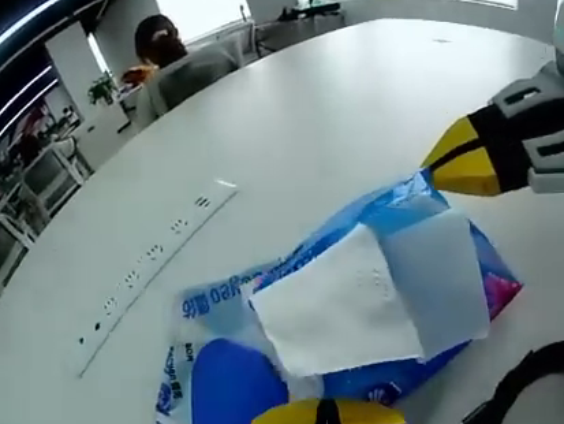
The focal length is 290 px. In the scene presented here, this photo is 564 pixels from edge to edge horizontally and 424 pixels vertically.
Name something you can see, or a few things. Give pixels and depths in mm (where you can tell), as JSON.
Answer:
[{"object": "loose tissue", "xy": [339, 307]}, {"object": "power strip", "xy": [148, 264], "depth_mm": 314}, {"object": "table", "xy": [313, 122], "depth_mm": 429}]

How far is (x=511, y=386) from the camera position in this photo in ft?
0.351

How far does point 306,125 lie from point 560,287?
1.264 ft

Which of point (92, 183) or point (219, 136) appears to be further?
point (92, 183)

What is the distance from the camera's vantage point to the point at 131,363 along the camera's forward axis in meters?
0.223

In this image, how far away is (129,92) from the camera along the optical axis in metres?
2.688

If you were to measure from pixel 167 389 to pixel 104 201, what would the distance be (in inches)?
18.18

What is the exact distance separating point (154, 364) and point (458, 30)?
4.555ft

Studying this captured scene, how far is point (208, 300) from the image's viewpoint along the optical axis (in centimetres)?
21.7

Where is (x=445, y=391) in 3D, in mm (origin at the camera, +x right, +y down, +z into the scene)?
(97, 107, 129)

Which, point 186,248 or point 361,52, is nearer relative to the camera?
point 186,248

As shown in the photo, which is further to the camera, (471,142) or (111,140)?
(111,140)

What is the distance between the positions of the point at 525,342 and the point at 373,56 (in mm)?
735

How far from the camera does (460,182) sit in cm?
14.1

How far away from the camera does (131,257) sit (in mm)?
336

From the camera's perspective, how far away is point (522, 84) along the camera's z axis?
0.124 m

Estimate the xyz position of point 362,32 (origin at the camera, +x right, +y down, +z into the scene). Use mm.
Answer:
(290, -776, 1018)

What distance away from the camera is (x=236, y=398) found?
0.516 feet
